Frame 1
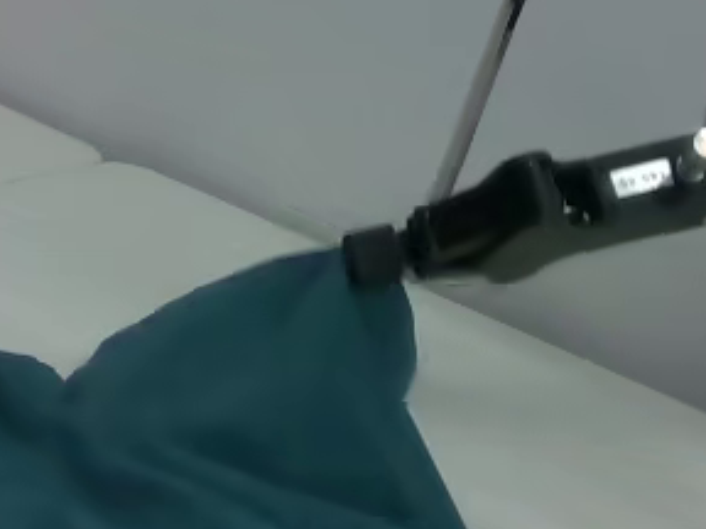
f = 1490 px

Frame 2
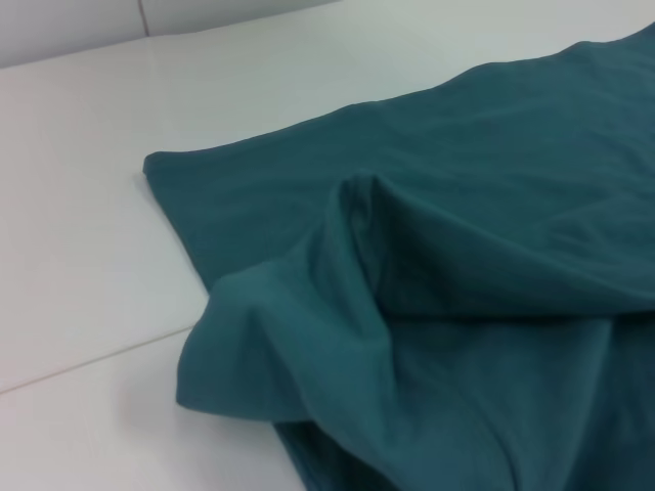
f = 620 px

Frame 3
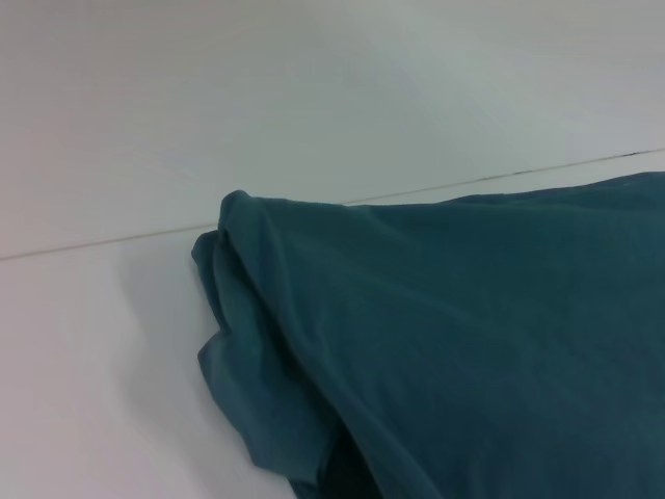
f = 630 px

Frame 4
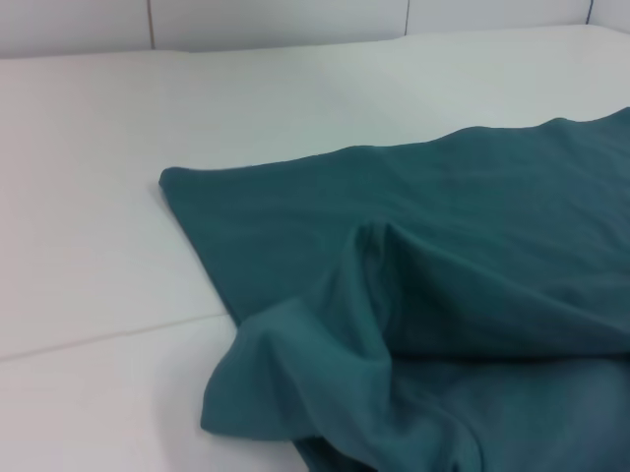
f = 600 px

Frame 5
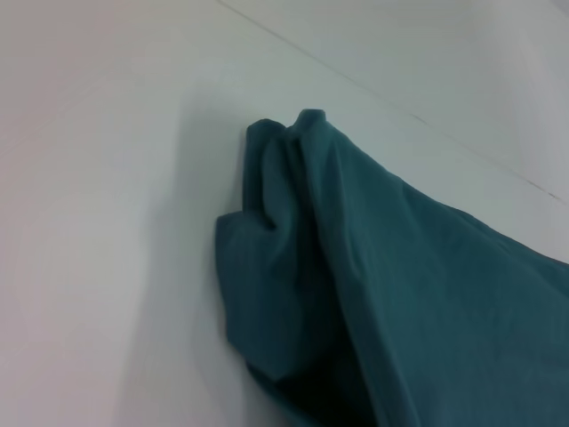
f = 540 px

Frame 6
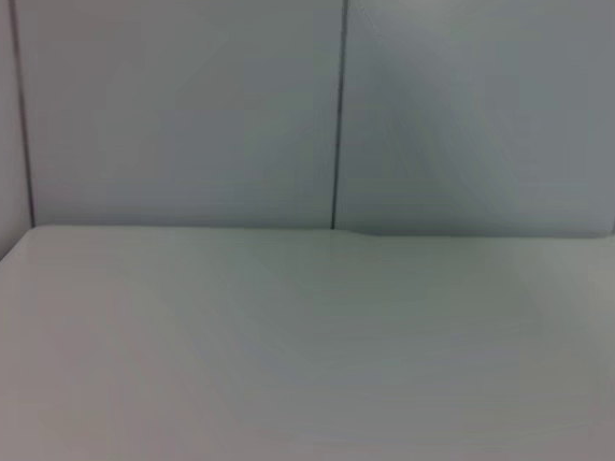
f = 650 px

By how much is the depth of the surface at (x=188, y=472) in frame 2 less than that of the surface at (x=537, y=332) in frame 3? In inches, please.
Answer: 1.8
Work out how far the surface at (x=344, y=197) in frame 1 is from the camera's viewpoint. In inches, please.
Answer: 33.9
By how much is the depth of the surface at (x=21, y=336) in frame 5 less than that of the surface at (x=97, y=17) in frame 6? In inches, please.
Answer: 22.9
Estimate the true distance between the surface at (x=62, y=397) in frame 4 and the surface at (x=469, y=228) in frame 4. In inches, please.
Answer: 11.6
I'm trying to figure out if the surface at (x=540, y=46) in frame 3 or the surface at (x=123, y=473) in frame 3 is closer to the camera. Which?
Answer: surface at (x=123, y=473) in frame 3
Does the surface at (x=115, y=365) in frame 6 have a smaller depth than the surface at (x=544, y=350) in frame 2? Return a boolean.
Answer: False
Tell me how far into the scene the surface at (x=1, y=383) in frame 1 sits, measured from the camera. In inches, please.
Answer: 19.8
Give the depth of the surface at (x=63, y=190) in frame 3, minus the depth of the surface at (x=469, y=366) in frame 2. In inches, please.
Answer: 3.1
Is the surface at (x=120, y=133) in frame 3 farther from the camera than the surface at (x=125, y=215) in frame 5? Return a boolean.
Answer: True
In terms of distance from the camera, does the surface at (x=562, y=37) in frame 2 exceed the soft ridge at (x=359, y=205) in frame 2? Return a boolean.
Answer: True
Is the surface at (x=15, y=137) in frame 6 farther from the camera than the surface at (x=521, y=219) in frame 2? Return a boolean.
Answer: True
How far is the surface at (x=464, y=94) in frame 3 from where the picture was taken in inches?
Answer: 21.3
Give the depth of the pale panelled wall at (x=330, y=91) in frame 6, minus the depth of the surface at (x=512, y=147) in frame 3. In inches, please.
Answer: 13.6
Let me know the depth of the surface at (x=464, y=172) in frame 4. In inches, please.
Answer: 20.8
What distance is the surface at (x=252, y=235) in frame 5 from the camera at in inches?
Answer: 9.9
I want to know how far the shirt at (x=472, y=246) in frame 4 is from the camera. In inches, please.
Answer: 16.7
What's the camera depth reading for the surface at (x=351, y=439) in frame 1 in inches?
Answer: 20.6
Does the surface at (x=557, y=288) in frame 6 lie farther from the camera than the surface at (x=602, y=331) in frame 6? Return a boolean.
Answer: True
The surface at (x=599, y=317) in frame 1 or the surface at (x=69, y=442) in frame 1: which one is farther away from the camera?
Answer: surface at (x=599, y=317) in frame 1
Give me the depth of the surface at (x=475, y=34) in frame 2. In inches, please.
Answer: 26.7
